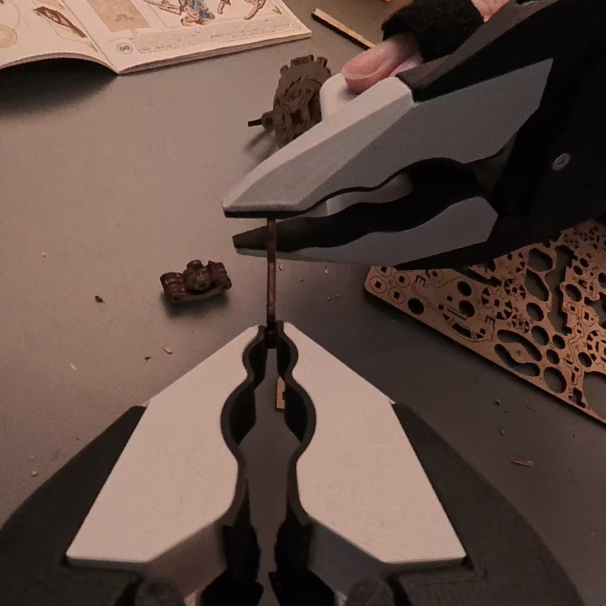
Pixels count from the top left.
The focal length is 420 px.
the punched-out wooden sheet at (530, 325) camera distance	26 cm
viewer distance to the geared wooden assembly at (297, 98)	23 cm
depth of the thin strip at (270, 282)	14 cm
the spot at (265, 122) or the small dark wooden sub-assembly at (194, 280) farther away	The spot at (265, 122)
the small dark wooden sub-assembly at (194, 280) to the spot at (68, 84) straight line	14 cm
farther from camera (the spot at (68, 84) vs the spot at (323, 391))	The spot at (68, 84)
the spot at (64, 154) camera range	22 cm
